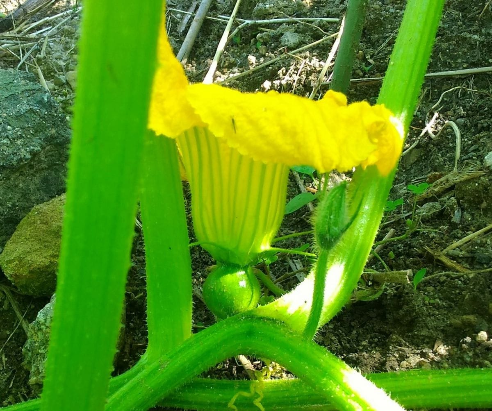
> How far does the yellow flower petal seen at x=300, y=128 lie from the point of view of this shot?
335 mm
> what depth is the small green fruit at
400 mm
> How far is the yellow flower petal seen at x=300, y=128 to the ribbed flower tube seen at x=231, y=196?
67 mm
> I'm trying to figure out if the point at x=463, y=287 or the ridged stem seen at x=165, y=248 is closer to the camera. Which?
the ridged stem seen at x=165, y=248
